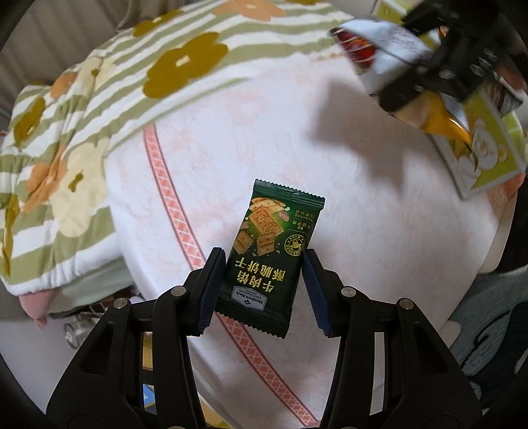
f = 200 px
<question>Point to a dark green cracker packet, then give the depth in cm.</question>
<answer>269,254, 11.1 centimeters</answer>
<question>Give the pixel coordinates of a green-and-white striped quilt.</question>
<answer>109,98</answer>
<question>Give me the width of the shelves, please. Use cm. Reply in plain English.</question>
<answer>No shelves in view, so I can't say.</answer>
